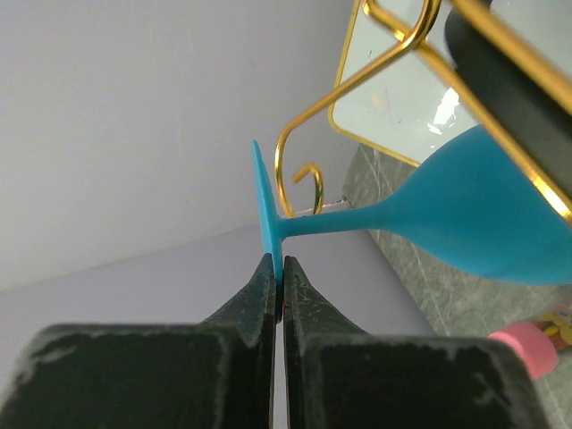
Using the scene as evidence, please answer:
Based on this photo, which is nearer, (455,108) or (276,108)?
(455,108)

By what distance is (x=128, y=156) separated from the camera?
0.444 m

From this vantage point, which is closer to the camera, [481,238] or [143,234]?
[481,238]

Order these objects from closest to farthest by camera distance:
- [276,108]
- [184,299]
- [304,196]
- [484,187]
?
[484,187], [276,108], [184,299], [304,196]

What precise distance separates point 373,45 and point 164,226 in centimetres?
40.5

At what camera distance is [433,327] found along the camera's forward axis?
1.758ft

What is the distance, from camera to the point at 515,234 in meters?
0.126

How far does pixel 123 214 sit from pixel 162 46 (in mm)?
255

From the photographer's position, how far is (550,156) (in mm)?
76

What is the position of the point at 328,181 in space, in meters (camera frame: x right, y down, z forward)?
(0.082, -0.066, 0.663)

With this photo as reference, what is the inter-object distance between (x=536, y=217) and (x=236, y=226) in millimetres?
555

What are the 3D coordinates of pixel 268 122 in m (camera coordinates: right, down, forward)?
(-0.024, -0.133, 0.497)

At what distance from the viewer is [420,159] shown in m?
0.378

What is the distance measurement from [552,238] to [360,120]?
29.2cm

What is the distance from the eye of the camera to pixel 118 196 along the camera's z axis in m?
0.484

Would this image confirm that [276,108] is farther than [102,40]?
Yes

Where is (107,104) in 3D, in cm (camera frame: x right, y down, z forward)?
(-19.6, -12.4, 38.3)

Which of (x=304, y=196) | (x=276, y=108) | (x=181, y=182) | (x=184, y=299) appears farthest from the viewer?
(x=304, y=196)

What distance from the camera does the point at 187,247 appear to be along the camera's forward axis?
61.3 centimetres

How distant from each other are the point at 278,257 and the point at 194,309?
0.459 metres

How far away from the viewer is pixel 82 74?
0.350m

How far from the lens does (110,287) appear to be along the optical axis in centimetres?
54.8

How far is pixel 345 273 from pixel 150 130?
1.290 ft
